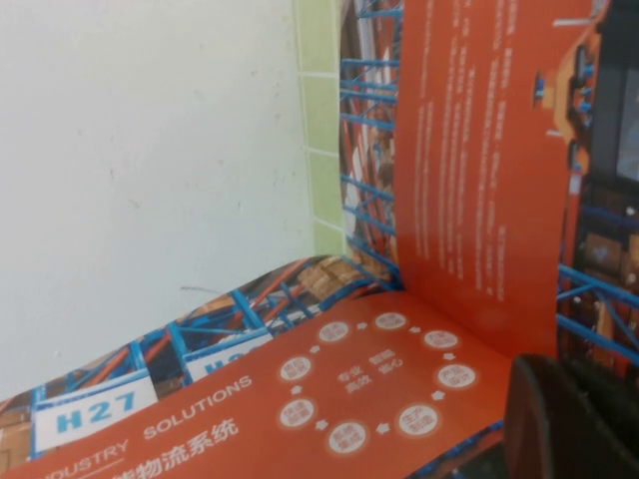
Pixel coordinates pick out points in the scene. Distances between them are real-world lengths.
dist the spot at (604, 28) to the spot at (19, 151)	29.9 centimetres
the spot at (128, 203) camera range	37.8 centimetres
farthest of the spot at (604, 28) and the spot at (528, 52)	the spot at (528, 52)
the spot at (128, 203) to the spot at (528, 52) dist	26.3 centimetres
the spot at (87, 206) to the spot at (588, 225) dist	28.8 centimetres
